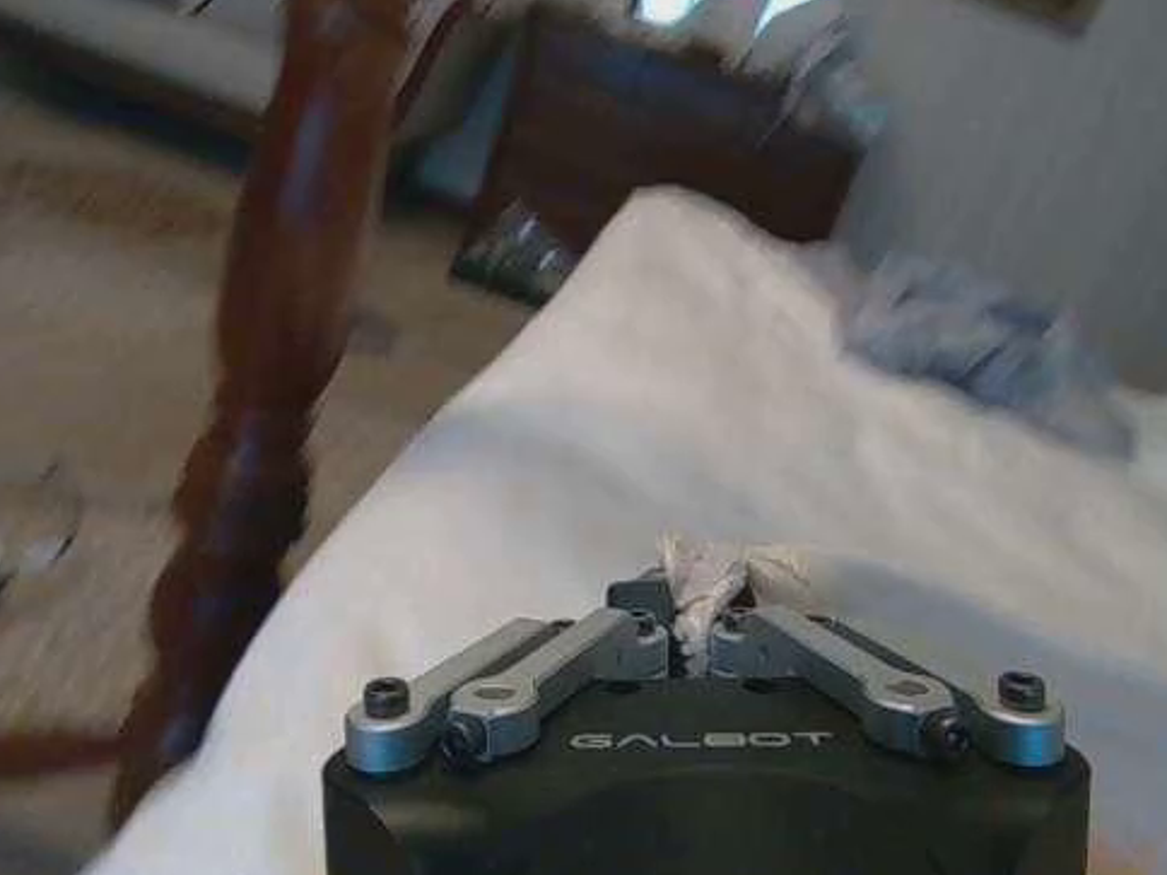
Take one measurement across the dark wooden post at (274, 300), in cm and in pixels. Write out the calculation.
Actual size ≈ 8.2 cm
Opposite edges: (225, 289), (346, 316)
Size in pixels = √((346 - 225)² + (316 - 289)²) = 124 px
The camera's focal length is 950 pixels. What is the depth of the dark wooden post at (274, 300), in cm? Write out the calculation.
Distance from the camera = focal length × actual size / size in pixels = 950 × 8.2 / 124 = 62.8 cm
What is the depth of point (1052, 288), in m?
3.581
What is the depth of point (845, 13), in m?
3.020
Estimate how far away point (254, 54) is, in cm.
305.3
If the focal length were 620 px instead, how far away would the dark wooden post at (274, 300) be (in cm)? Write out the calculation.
Distance from the camera = focal length × actual size / size in pixels = 620 × 8.2 / 124 = 41.0 cm
